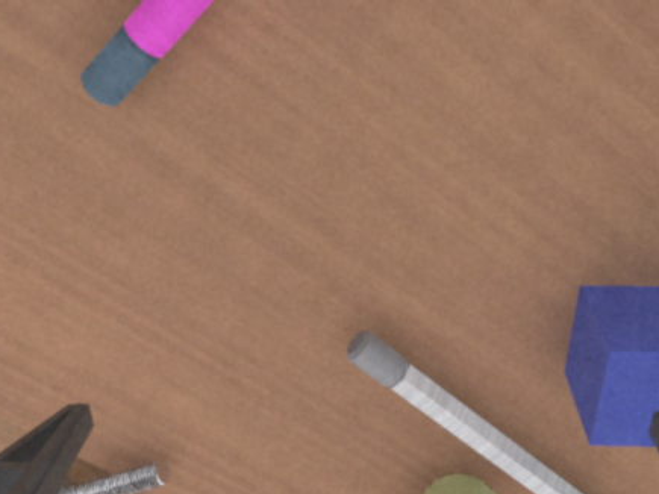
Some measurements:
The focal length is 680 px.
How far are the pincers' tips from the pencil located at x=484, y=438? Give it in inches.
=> around 1.7 in
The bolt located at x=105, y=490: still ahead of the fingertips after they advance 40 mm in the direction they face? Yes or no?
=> no
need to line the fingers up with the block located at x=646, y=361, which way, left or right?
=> right
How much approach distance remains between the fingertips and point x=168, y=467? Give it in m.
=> around 0.034 m
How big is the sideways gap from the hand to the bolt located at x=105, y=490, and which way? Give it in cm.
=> left 6.4 cm
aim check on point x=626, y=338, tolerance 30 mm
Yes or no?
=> no
